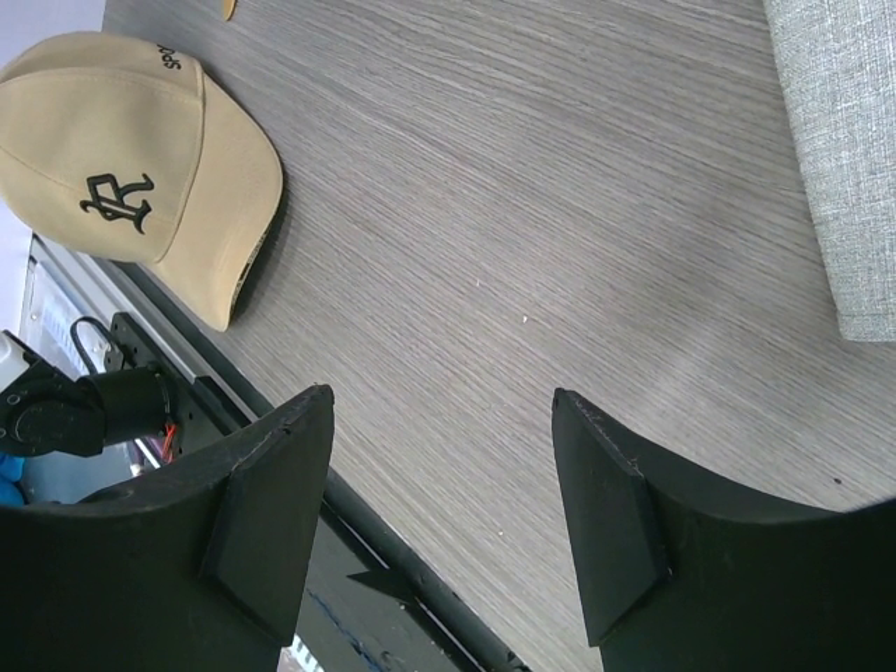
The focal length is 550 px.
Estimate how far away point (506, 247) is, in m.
0.293
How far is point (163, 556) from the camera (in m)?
0.062
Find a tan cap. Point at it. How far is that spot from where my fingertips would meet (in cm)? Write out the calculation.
Where the fingertips would meet: at (439, 401), depth ~ 14.9 cm
Tan cap: at (132, 161), depth ~ 37.5 cm
Ahead = object depth - fingertip depth = 37.5 - 14.9 = 22.6 cm
Right of the fingertips ~ -21.7 cm
Down from the fingertips ~ -13.8 cm
Straight-line distance = sqrt(ahead**2 + right**2 + down**2) = sqrt(22.6**2 + (-21.7)**2 + (-13.8)**2) = 34.2 cm
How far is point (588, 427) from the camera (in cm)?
11.2
